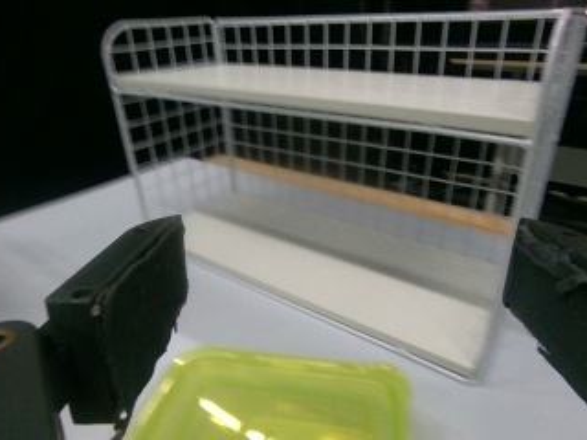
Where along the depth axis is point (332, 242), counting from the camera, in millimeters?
463 mm, roughly.
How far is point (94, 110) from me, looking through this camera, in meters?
I'd say 0.827 m.
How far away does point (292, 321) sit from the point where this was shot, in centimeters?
The camera is 36.9 cm from point (292, 321).
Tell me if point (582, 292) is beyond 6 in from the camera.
No
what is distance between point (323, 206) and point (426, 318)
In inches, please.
They're about 10.2 in apart.
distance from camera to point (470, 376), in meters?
0.295 m from the camera.
